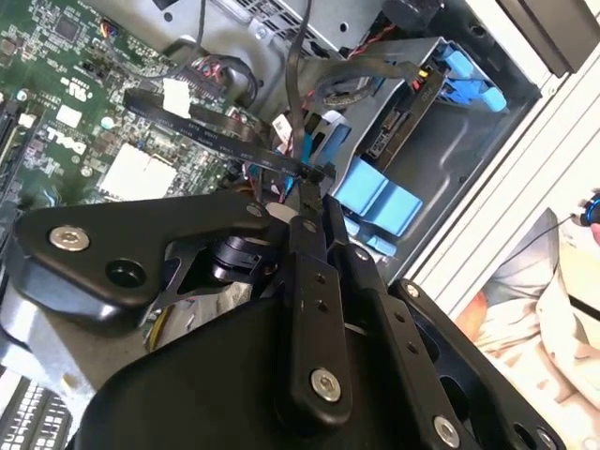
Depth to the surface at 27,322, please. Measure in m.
0.066 metres.
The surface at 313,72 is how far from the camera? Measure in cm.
Approximately 30.5 centimetres.
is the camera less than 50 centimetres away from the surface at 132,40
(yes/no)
Yes
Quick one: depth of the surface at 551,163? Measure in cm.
45.6 centimetres or so.
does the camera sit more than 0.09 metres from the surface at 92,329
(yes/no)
No
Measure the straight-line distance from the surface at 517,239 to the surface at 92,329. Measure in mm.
approx 542 millimetres
